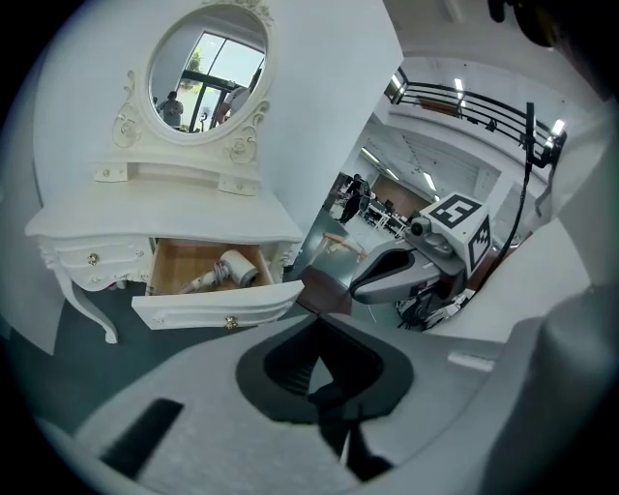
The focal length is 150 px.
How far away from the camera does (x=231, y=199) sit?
0.537 metres

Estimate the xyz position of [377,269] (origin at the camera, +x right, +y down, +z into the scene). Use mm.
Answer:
(88, 31, 187)

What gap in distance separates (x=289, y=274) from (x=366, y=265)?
1.324 meters

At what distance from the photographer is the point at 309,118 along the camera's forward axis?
24.46 inches

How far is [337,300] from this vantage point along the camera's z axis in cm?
89.8

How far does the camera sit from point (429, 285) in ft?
0.461

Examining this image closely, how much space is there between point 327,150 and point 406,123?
2565mm

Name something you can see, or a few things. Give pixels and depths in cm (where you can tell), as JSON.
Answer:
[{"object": "oval mirror", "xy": [205, 64]}, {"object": "dryer", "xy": [225, 272], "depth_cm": 38.3}, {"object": "pulled-out drawer", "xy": [214, 307], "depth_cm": 25.3}]

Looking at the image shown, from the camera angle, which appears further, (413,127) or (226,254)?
(413,127)

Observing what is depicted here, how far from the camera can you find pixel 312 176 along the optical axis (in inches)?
34.79

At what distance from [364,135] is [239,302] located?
4998mm

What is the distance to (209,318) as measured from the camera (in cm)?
25.0

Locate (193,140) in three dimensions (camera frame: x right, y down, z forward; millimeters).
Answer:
(-487, -436, 422)

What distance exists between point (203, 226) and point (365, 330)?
459 mm

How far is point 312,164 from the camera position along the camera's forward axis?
0.827 metres

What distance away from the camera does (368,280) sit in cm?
16.8

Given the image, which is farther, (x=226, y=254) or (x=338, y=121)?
(x=338, y=121)

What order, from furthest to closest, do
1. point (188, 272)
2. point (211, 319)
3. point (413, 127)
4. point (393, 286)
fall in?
point (413, 127) > point (188, 272) > point (211, 319) > point (393, 286)
